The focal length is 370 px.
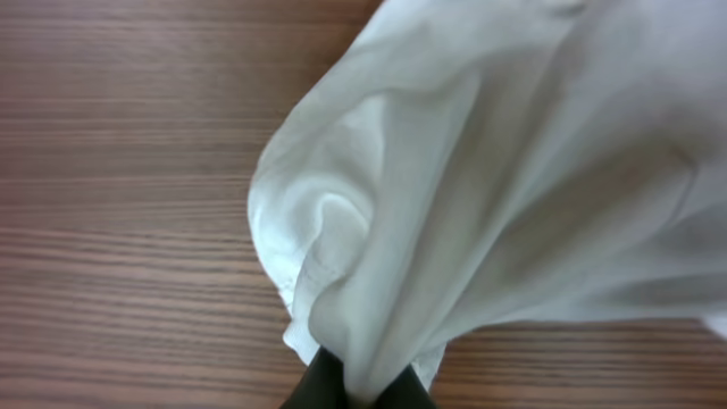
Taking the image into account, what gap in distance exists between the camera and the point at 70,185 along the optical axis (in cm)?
17.1

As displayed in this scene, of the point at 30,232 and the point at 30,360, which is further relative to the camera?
the point at 30,360

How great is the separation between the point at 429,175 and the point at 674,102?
0.130 m

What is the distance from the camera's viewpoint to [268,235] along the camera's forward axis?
0.567ft

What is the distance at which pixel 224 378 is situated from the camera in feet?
0.712

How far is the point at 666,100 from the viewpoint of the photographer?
17.9 centimetres

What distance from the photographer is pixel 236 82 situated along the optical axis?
0.160 metres

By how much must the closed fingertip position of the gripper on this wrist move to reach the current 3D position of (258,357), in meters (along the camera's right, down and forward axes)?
(-0.060, 0.054, 0.118)

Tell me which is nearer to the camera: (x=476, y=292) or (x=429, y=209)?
(x=429, y=209)

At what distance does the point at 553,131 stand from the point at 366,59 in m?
0.098

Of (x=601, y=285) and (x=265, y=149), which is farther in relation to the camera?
(x=601, y=285)

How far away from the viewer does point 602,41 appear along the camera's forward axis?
167 mm

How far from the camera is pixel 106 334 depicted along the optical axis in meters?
0.201

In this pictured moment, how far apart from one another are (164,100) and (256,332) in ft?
0.423

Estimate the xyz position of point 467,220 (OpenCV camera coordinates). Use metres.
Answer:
(0.049, 0.007, 0.177)

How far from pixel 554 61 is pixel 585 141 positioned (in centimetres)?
4.4

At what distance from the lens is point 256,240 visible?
179 millimetres

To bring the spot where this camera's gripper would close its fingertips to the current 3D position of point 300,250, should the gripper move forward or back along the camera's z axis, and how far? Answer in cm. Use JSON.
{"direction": "forward", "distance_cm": 7.5}

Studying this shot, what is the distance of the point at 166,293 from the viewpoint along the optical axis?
0.194 meters

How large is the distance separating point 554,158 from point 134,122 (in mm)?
199

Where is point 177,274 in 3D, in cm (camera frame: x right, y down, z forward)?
(-9.7, 3.6, 19.1)

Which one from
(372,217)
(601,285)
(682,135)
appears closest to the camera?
(372,217)

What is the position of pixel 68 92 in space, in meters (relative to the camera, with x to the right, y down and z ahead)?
(-0.128, -0.049, 0.157)

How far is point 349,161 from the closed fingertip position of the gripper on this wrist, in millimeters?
83

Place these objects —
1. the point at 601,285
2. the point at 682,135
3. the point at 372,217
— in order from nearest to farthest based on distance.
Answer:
the point at 372,217
the point at 682,135
the point at 601,285

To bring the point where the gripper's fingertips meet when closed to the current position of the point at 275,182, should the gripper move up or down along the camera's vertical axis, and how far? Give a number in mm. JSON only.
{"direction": "up", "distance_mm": 44}
